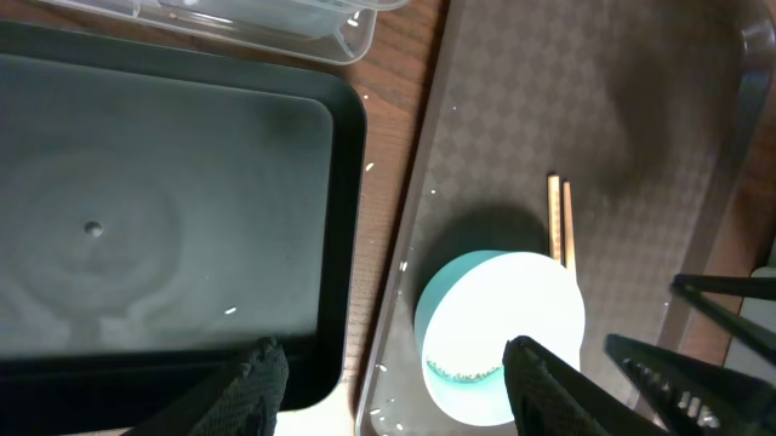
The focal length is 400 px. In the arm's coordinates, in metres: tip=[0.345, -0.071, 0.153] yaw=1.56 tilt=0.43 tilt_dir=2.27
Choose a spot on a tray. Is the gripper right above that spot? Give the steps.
Tray: at (602, 91)
Spot straight below the gripper: (303, 228)
Error right in the picture ≈ 0.223 m
Error up in the picture ≈ 0.095 m
Picture right, in the arm's axes = (cos(yaw), sin(yaw)) = (cos(1.56), sin(1.56)) = (0.011, 1.000)
Picture up, in the arm's axes = (-sin(yaw), cos(yaw)) = (-1.000, 0.011)
Move = error right × picture right + error up × picture up = 0.223 × (0.011, 1.000) + 0.095 × (-1.000, 0.011) = (-0.093, 0.224) m
New position = tip + move = (0.345, -0.071) + (-0.093, 0.224) = (0.252, 0.153) m
Distance to move = √((-0.093)² + 0.224²) = 0.243 m
Lined up (within 0.02 m)? 0.243 ≥ 0.02, so no
